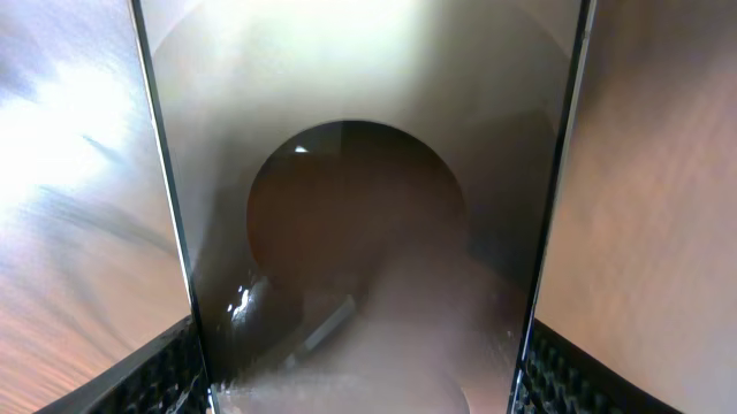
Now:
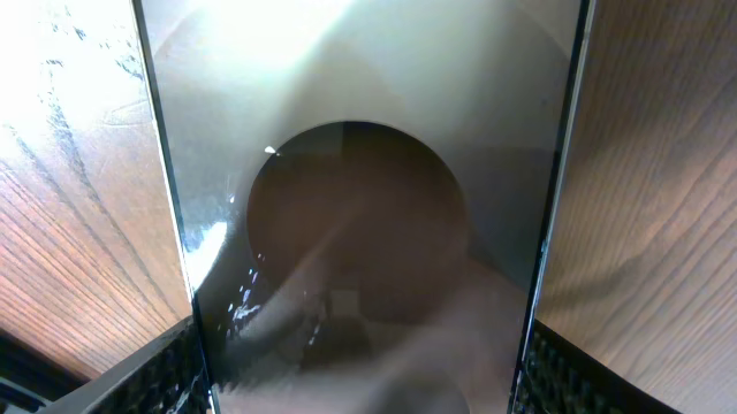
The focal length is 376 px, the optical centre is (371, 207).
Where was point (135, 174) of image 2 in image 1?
[137, 304]
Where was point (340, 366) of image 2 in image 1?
moved
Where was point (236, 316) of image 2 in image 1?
moved
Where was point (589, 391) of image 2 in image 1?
on the gripper
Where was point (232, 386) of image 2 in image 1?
moved
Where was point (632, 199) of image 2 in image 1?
[557, 242]
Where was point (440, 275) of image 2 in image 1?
moved
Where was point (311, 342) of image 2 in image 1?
moved
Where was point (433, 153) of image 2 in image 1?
moved
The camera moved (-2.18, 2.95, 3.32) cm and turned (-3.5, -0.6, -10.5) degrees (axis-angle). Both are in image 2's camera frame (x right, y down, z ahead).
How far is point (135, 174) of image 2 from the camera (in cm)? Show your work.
Same point in image 1: (137, 304)
Lens distortion: small
With the camera's turn undone = (137, 304) rotated by (3.5, 0.6, 10.5) degrees = (133, 237)
Parallax in y = 237 - 174 = 63 px
Pixels from centre = 237 - 207 = 30 px
Depth = (focal length × move down - pixels from centre × move ahead) / parallax = (376 × 2.95 - 30 × 3.32) / 63 = (1109.2 - 99.6) / 63 = 1009.6 / 63 = 16.0 cm
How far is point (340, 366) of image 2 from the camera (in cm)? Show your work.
Same point in image 1: it moved, so can't triangulate
Depth ≈ 8.8 cm
